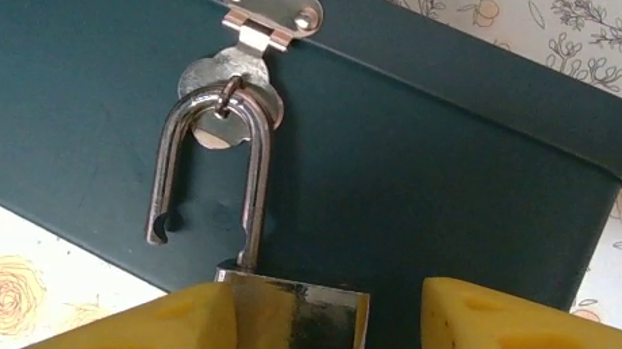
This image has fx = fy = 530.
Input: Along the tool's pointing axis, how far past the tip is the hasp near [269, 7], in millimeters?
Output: 42 millimeters
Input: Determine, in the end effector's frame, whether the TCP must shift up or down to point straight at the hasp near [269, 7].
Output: up
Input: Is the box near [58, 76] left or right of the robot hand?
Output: left
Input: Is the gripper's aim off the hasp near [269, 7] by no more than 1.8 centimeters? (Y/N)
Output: N
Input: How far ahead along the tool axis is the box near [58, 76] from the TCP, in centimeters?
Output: 3.9 centimeters
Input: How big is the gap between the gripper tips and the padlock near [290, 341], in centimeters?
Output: 0.9 centimeters
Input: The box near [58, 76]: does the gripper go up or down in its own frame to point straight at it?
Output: up
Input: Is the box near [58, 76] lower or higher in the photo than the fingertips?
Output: higher
